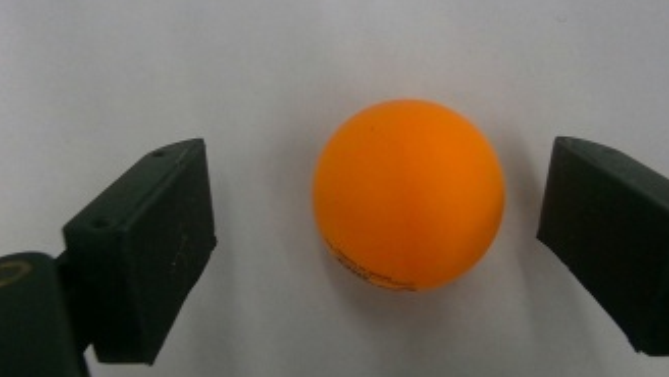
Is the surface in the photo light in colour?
Yes, the surface is a pale whitish grey.
What's nearer the camera in this picture, the surface at (x=39, y=80) or the orange ball at (x=408, y=196)?
orange ball at (x=408, y=196)
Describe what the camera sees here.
An orange ball with some small dark printing near its bottom edge sits on a plain, pale surface. Dark gripper fingers reach in from the left and right sides, with the ball between them.
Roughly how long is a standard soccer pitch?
About 105 metres
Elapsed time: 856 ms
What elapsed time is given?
The elapsed time given is 856 ms.
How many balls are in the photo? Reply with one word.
One
